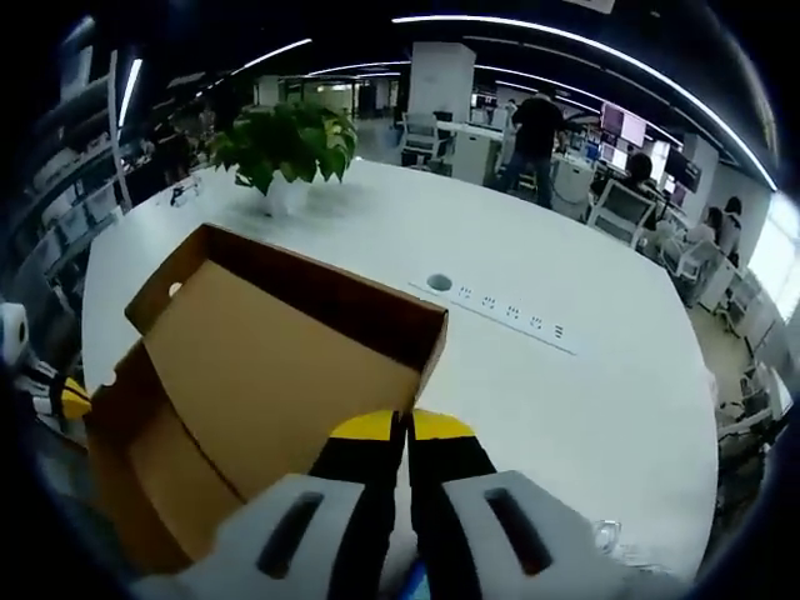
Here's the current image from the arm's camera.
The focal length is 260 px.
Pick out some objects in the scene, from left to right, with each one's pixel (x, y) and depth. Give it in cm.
green potted plant: [278, 151], 46.0 cm
office chair: [420, 139], 283.3 cm
white desk: [495, 135], 256.7 cm

